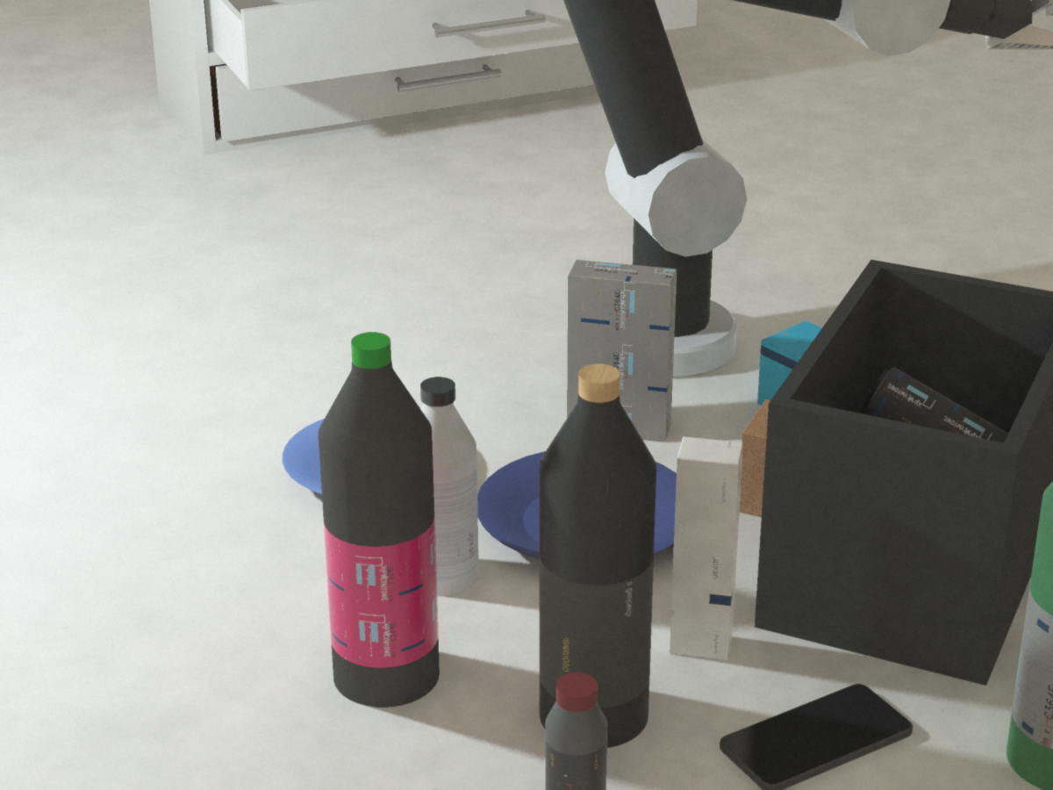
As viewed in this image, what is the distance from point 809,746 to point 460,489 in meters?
0.370

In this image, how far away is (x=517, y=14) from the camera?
2.551 m

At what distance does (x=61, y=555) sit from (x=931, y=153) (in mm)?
1367

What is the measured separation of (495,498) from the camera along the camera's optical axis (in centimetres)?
184.3

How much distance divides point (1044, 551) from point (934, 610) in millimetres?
193

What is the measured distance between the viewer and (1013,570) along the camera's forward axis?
5.350 ft

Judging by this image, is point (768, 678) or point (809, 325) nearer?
point (768, 678)

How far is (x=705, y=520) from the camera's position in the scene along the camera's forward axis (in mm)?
1585

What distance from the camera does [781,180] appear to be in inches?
100.60

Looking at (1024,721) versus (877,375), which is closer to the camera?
(1024,721)

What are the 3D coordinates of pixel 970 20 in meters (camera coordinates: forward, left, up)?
(2.031, -0.459, 0.386)

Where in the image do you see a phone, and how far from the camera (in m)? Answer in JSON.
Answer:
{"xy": [815, 737], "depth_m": 1.544}

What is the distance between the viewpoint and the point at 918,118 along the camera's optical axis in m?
2.748

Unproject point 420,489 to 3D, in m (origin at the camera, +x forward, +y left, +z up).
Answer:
(1.514, 0.081, -0.073)

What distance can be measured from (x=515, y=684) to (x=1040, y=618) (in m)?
0.430

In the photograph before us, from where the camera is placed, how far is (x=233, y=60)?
8.205ft

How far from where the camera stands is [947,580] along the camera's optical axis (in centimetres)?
158.6

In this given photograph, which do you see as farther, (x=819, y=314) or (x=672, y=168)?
(x=819, y=314)
